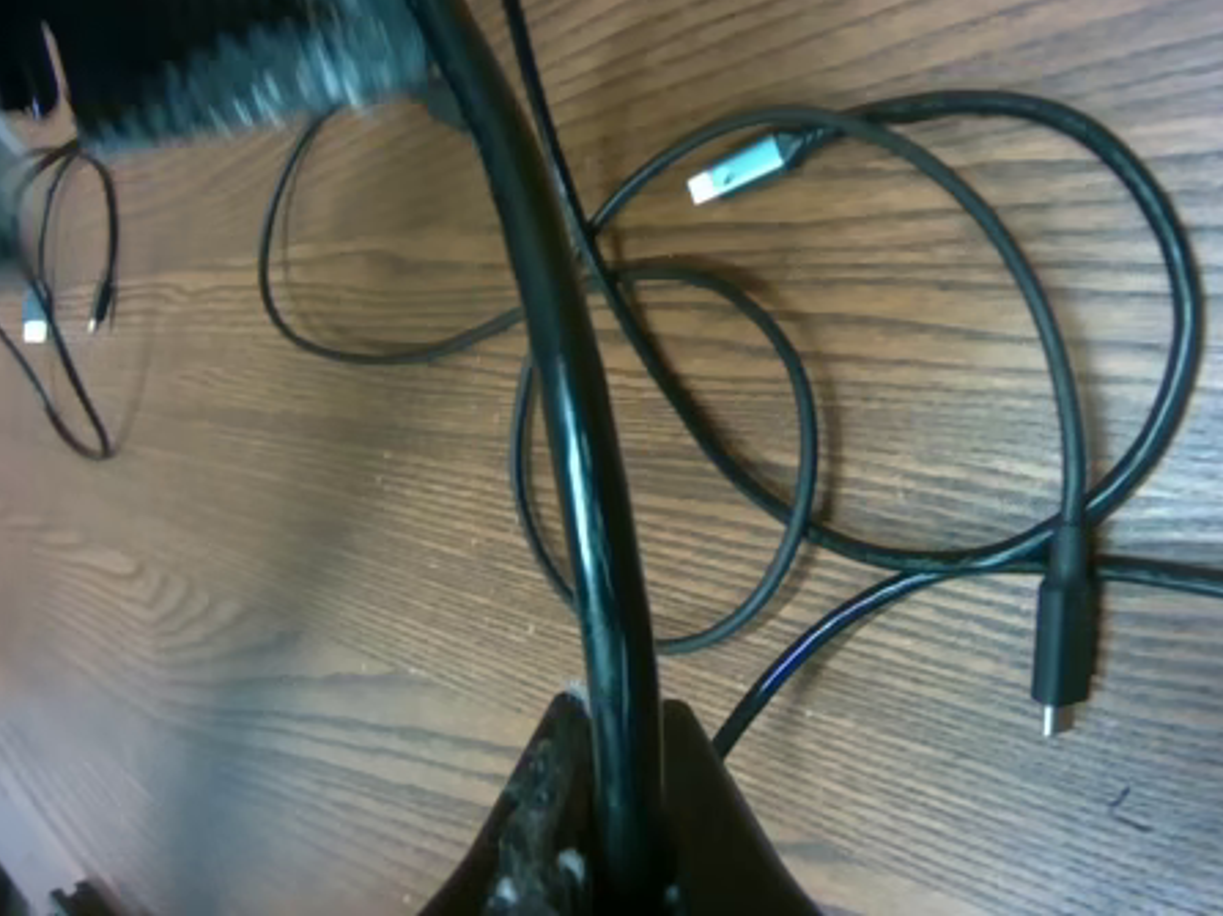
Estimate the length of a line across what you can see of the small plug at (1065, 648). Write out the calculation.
Actual size ≈ 4.3 cm
Endpoints: (1060, 731), (1074, 523)
Size in the image = √((1074 - 1060)² + (731 - 523)²) = 208 px
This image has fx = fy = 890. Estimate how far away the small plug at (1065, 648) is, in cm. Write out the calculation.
Distance from the camera = focal length × actual size / size in the image = 890 × 4.3 / 208 = 18.4 cm
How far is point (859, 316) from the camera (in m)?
0.212
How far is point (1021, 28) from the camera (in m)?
0.190
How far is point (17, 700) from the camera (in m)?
0.650
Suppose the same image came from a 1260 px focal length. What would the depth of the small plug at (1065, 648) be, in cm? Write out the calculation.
Distance from the camera = focal length × actual size / size in the image = 1260 × 4.3 / 208 = 26.0 cm
